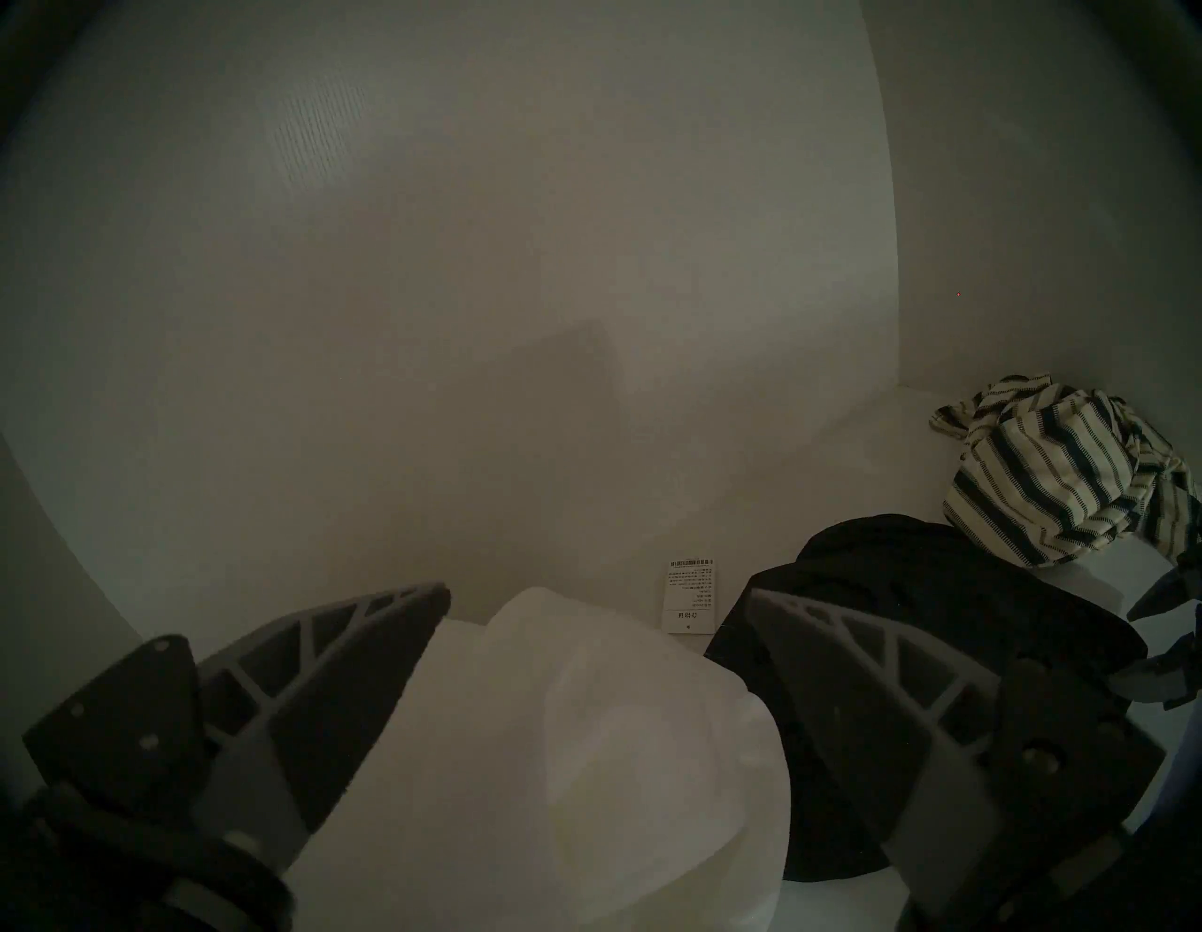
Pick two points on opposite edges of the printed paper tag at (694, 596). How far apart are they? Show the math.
True size ≈ 5.0 cm
Opposite edges: (664, 596), (714, 596)
Apparent size = 714 − 664 = 50 px
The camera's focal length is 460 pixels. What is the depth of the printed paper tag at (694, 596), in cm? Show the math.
Distance = focal length × true size / apparent size = 460 × 5.0 / 50 = 46.0 cm
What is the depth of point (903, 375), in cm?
67.1
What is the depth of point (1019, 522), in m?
0.344
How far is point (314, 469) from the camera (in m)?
0.341
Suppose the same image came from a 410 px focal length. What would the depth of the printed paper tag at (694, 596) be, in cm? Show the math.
Distance = focal length × true size / apparent size = 410 × 5.0 / 50 = 41.0 cm
